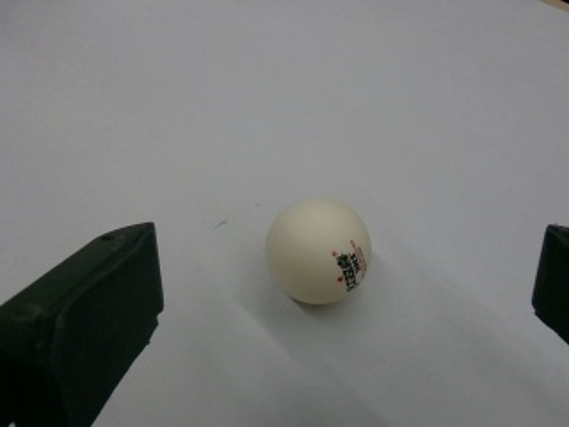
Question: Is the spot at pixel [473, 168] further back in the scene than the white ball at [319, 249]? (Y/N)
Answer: Y

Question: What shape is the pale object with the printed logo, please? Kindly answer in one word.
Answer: Round

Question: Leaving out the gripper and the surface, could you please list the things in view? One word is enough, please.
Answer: Ball

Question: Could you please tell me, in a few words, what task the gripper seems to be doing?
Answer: Picking up a small object

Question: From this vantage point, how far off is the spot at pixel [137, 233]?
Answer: 3.3 inches

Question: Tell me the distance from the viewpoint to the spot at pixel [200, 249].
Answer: 6.5 inches

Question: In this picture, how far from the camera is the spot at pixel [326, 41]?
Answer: 10.7 inches

